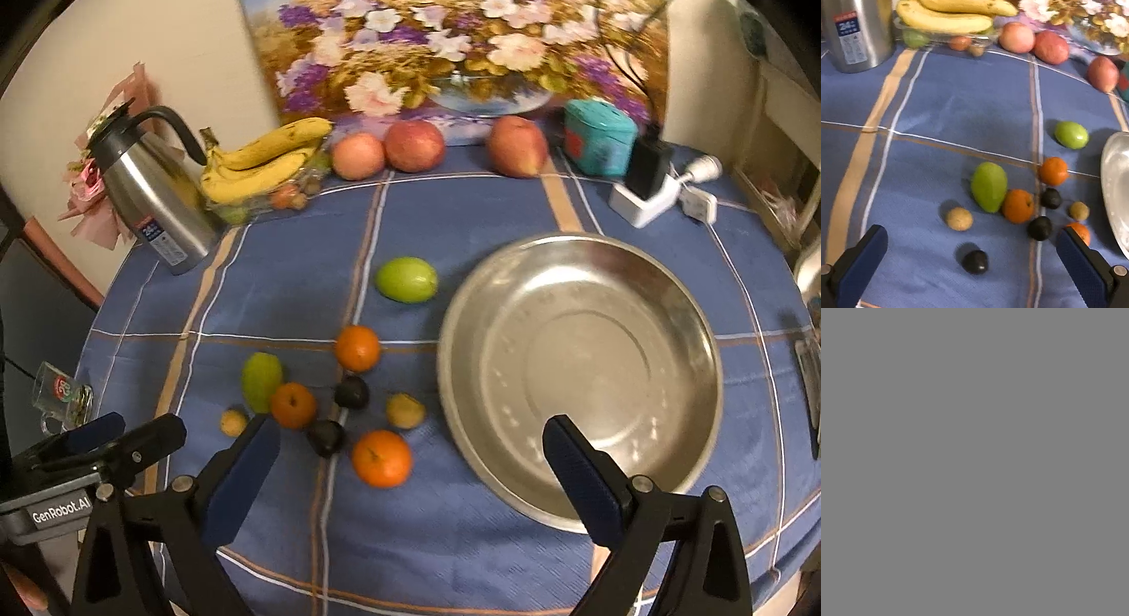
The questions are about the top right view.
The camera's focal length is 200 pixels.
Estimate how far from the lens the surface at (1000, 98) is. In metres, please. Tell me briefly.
From where the picture was taken, the surface at (1000, 98) is about 0.296 metres away.

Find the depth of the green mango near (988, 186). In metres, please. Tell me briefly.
Measured from the camera, the green mango near (988, 186) is 0.200 metres away.

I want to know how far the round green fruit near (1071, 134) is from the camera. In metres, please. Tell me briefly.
In this image, the depth of the round green fruit near (1071, 134) is roughly 0.256 metres.

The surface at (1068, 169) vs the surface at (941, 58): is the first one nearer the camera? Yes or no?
Yes

